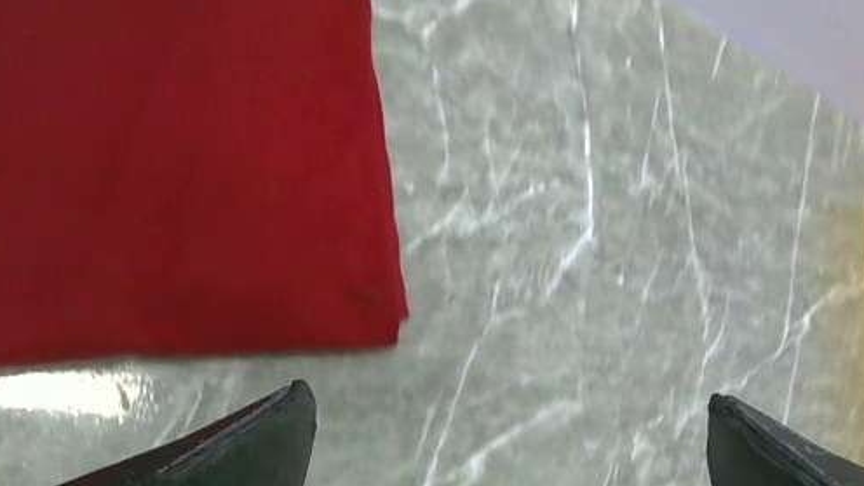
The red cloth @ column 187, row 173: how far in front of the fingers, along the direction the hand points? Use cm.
Approximately 19.0 cm.

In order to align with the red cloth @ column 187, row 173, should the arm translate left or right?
Left.

